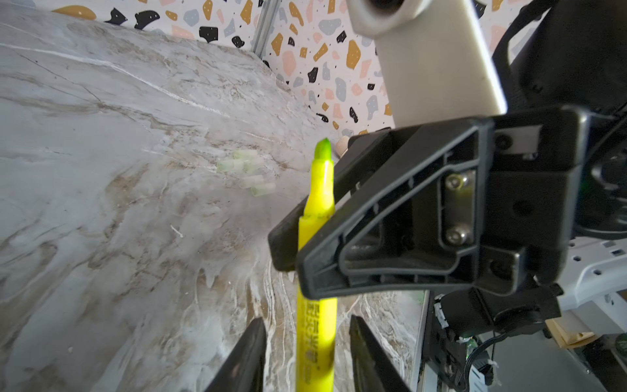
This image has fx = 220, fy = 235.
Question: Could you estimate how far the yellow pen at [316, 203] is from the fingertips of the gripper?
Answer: Around 0.052 metres.

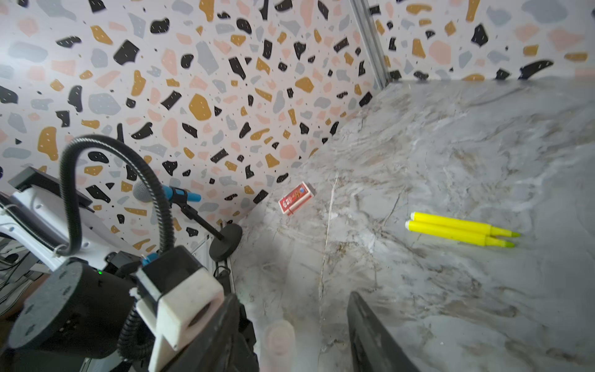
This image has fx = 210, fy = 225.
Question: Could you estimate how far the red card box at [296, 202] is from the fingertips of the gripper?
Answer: Around 0.441 metres.

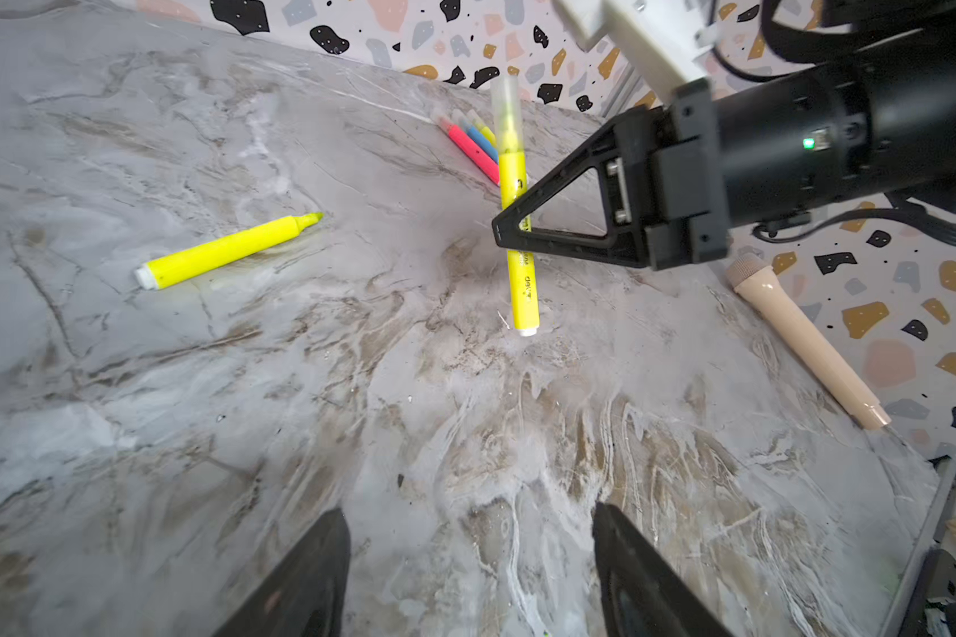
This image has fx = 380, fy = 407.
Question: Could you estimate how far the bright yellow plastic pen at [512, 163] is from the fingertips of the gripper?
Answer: Around 0.175 metres.

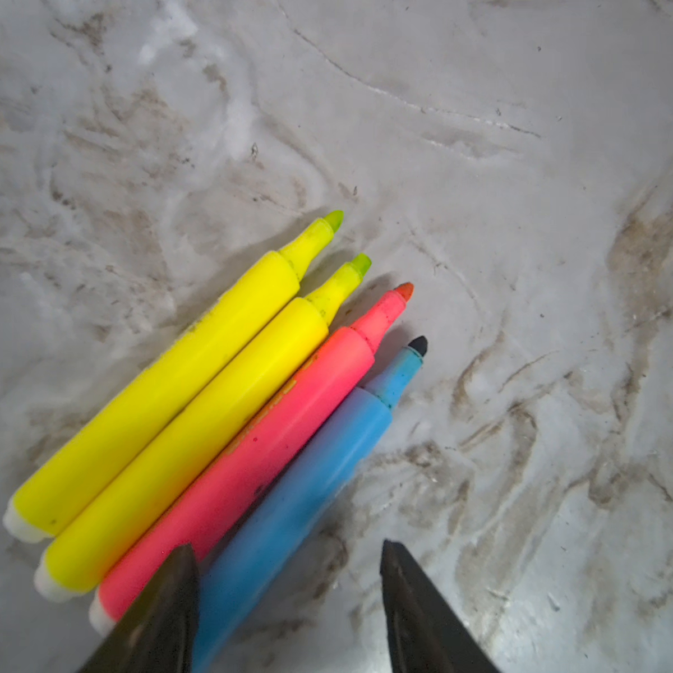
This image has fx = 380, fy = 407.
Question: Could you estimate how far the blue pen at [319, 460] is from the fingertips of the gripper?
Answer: Around 0.027 metres.

